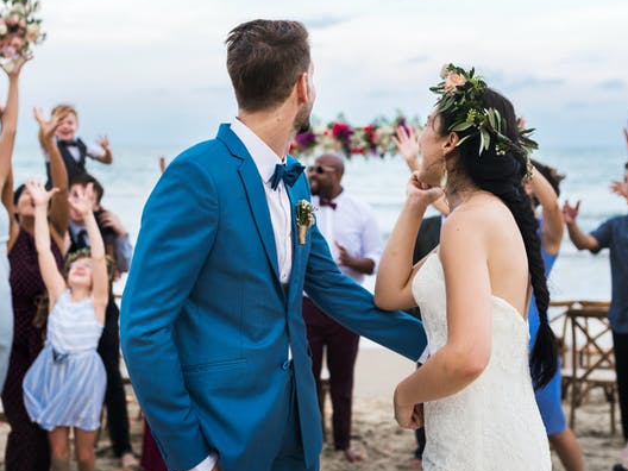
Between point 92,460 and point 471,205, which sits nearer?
point 471,205

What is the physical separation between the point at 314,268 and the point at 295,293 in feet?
1.26

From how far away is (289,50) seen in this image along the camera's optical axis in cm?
245

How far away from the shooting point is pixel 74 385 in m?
5.07

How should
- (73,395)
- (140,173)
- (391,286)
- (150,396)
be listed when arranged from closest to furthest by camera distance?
(150,396) < (391,286) < (73,395) < (140,173)

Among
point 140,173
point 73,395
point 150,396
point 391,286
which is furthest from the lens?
point 140,173

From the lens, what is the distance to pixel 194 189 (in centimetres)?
233

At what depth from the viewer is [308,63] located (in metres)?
2.52

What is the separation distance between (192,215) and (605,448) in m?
5.53

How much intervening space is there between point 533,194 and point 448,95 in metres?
3.17

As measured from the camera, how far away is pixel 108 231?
635 centimetres

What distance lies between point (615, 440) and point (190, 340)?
5.62 m

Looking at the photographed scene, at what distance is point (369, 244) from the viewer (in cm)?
720

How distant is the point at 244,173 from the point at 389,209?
27595 millimetres

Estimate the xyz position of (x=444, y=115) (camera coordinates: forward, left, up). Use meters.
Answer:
(2.72, -0.41, 0.38)

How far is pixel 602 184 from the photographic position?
3712 centimetres

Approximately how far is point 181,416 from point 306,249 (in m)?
0.69

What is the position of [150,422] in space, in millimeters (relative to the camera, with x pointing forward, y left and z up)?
(2311, 440, -505)

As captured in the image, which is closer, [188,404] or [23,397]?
[188,404]

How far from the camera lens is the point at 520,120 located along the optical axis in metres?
3.86

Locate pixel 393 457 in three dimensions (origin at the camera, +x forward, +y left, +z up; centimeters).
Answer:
(663, -60, -169)

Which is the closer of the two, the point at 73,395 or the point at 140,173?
the point at 73,395

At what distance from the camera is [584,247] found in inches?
268
